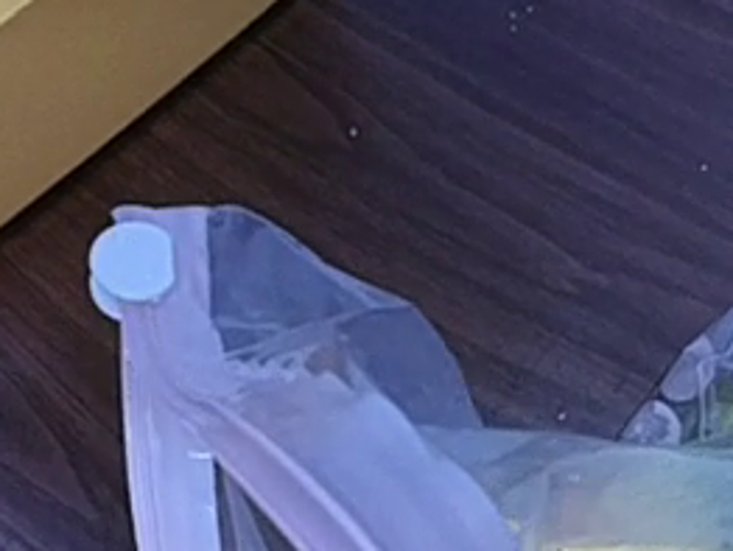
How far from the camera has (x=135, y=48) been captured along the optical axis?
1.193 feet

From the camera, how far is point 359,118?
40.6 cm

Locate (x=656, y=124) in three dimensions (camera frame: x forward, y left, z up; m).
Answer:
(0.388, -0.123, 0.063)

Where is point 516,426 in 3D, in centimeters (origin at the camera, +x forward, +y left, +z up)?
(34.8, -5.5, -5.7)

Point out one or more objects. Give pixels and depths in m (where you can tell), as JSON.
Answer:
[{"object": "white slider", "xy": [132, 264], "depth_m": 0.156}, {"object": "zipper", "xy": [362, 535]}]

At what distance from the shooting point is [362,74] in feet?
1.36

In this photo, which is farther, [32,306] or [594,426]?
[32,306]

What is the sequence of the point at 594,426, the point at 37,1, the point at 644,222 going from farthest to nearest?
the point at 644,222, the point at 594,426, the point at 37,1

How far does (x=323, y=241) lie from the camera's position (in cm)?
38.6

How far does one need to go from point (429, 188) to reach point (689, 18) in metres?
0.15

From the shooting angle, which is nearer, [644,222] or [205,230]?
[205,230]

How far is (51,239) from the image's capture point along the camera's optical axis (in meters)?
0.40

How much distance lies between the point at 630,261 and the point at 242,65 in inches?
7.64

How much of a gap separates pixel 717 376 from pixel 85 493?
247mm

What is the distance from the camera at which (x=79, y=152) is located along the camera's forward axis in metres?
0.39

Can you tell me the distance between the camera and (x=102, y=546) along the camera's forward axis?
351 mm

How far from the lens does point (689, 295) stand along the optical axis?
0.36 meters

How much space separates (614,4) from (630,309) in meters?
0.15
